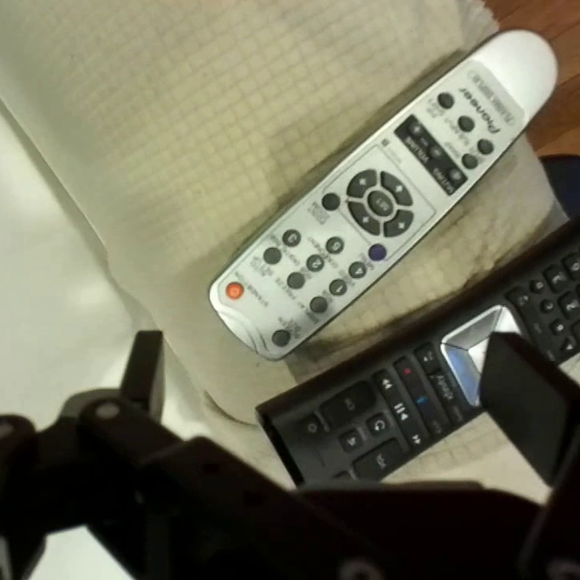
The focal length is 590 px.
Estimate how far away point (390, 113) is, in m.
0.250
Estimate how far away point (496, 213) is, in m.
0.274
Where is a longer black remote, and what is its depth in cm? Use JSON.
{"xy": [360, 417], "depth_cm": 24.7}
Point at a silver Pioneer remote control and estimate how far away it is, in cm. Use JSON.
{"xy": [335, 242], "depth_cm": 25.0}
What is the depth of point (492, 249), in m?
0.276
